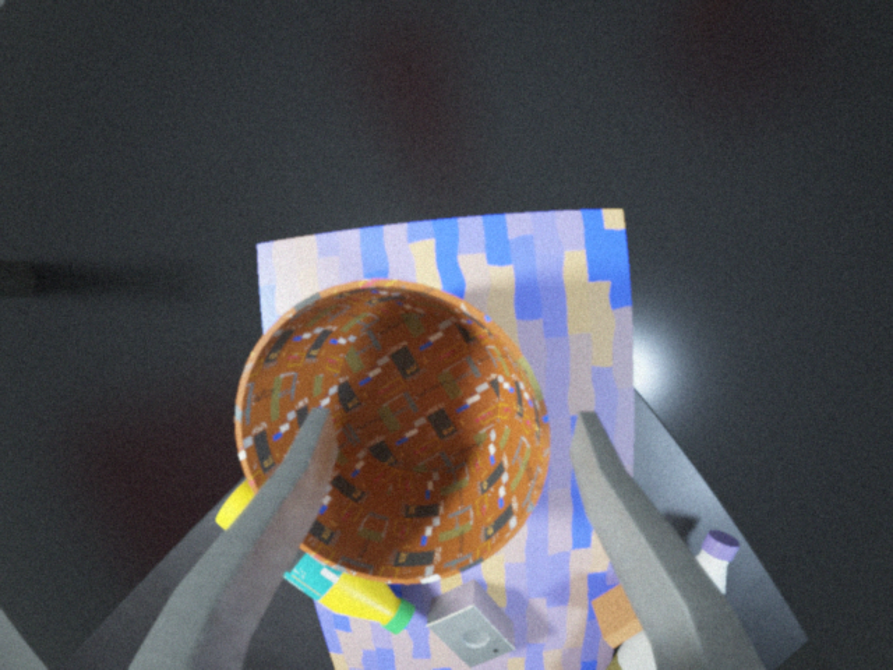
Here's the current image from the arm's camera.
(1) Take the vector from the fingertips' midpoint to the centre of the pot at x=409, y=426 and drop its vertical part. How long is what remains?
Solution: 0.04 m
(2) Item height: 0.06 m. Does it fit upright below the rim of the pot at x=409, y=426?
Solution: yes
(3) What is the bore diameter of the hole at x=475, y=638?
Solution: 0.02 m
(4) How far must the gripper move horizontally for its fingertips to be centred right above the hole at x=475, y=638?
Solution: 0.22 m
